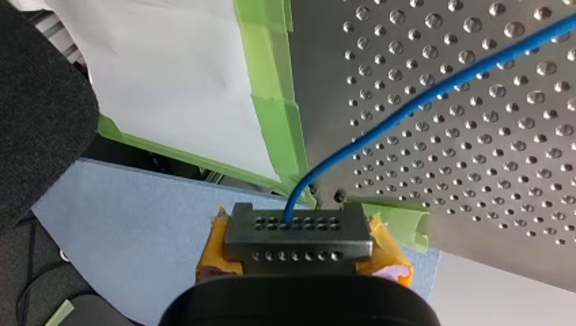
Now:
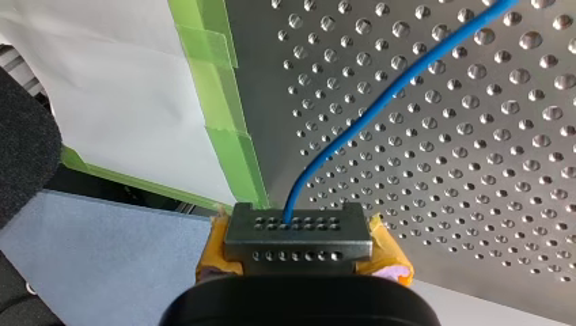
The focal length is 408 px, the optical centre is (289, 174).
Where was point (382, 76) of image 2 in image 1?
[451, 40]
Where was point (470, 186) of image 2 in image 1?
[530, 160]
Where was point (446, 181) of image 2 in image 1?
[506, 154]
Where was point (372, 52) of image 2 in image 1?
[444, 13]
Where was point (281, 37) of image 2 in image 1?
out of view
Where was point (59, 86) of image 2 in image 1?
[97, 52]
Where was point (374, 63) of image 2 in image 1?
[444, 25]
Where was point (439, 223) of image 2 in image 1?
[492, 198]
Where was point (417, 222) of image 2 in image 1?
[469, 196]
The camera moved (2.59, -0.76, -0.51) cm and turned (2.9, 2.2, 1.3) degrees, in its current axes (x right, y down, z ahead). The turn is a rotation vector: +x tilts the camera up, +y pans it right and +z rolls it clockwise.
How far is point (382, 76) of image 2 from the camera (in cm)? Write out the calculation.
Same point in image 1: (451, 40)
Lens distortion: small
Corrected for the turn = (451, 40) rotated by (-2.9, -2.2, -1.3) degrees = (428, 61)
Shift in x = 428 - 382 = 46 px
Pixels from centre = 428 - 289 = 139 px
Depth = (focal length * move right - pixels from centre * move ahead) / shift = (408 * 2.59 - 139 * (-0.51)) / 46 = (1056.72 - (-70.89)) / 46 = 1127.61 / 46 = 24.5 cm
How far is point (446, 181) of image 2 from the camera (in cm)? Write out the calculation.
Same point in image 1: (506, 154)
Lens distortion: small
Corrected for the turn = (506, 154) rotated by (-2.9, -2.2, -1.3) degrees = (486, 170)
Shift in x = 486 - 446 = 40 px
Pixels from centre = 486 - 289 = 197 px
Depth = (focal length * move right - pixels from centre * move ahead) / shift = (408 * 2.59 - 197 * (-0.51)) / 40 = (1056.72 - (-100.47)) / 40 = 1157.19 / 40 = 28.9 cm
